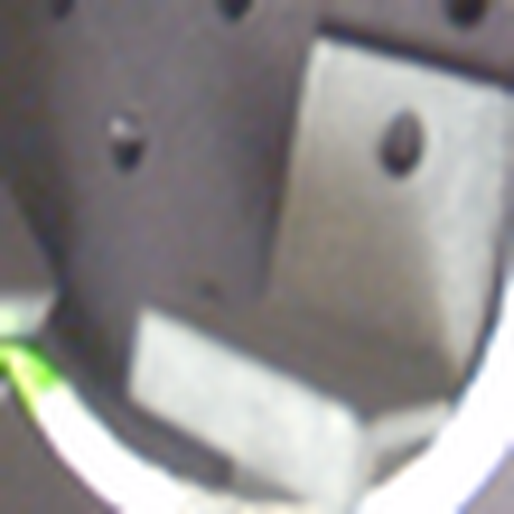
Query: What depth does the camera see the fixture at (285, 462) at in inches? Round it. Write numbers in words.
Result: four inches
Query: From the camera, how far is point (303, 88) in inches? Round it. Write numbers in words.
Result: five inches
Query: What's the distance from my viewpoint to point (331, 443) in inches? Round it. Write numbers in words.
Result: four inches
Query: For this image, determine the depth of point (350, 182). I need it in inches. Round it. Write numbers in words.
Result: five inches
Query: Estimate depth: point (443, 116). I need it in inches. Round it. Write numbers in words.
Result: five inches
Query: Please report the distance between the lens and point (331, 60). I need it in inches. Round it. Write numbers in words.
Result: five inches
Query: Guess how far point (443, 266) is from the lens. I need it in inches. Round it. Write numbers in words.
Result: five inches
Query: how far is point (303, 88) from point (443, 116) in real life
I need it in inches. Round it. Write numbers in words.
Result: one inch
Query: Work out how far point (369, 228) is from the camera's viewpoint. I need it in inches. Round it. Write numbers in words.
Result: five inches
